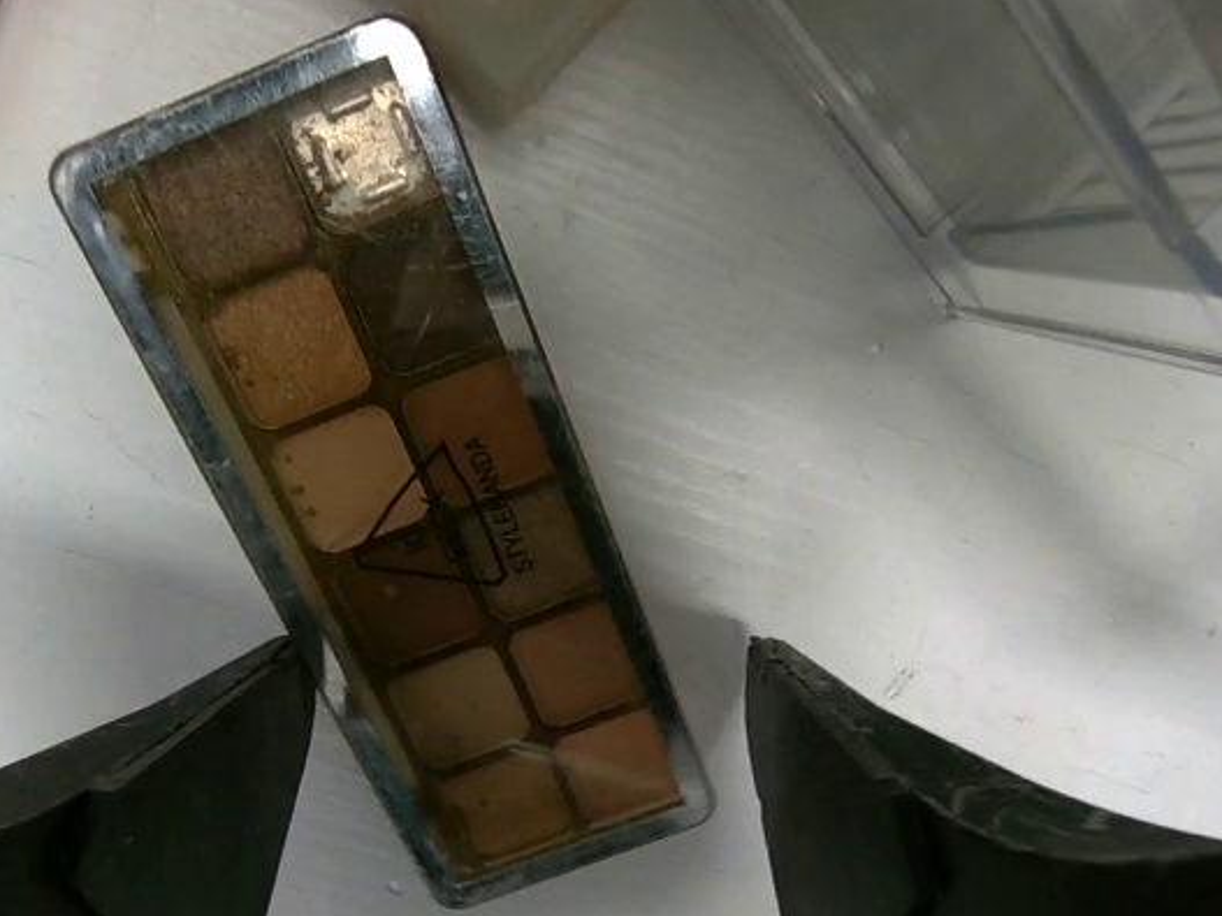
- I need the width of the long brown eyeshadow palette. Use a full sentence.
- The width across the long brown eyeshadow palette works out to 4.9 cm.
- camera to the long brown eyeshadow palette distance pls
Use a full sentence.
- As far as I can tell, the long brown eyeshadow palette is 12.9 cm from the camera.
